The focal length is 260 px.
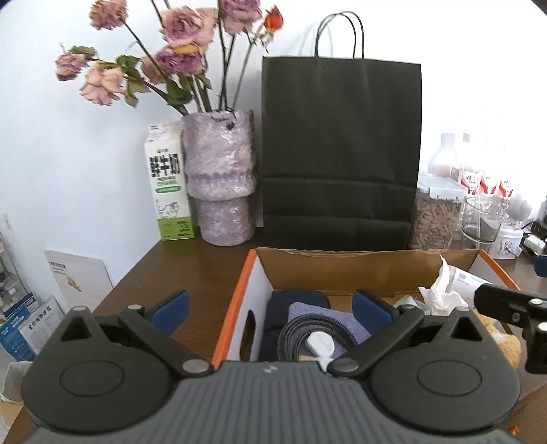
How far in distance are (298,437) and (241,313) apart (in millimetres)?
198

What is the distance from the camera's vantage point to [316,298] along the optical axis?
291mm

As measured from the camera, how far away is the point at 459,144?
398 millimetres

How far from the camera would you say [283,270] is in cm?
32.1

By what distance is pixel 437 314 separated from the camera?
20.9 centimetres

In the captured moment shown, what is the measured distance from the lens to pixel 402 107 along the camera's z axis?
0.315 meters

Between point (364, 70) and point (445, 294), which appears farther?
point (364, 70)

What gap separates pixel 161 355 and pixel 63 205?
0.896m

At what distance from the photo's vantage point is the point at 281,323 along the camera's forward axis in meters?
0.253

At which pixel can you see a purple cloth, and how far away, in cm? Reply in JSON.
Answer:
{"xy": [307, 310], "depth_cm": 25.3}

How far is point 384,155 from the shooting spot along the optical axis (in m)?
0.356

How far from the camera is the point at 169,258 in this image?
437 millimetres

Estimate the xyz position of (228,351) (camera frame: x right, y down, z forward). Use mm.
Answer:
(-33, 96, 181)

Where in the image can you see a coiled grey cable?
(301,329)

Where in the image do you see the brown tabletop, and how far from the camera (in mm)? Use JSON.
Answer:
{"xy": [191, 274], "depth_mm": 392}

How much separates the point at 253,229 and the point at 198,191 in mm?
134

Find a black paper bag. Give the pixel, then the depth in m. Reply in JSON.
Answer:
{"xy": [342, 153], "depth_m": 0.372}

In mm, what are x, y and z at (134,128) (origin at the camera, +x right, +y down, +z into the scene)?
(-322, -238, 508)

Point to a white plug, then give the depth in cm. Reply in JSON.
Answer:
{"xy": [321, 344], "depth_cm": 20.8}

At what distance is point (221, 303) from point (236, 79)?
40.0cm

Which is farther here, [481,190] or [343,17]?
[481,190]

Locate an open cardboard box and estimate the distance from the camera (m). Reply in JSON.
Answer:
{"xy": [359, 269], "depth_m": 0.309}

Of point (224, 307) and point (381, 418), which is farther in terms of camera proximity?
point (224, 307)
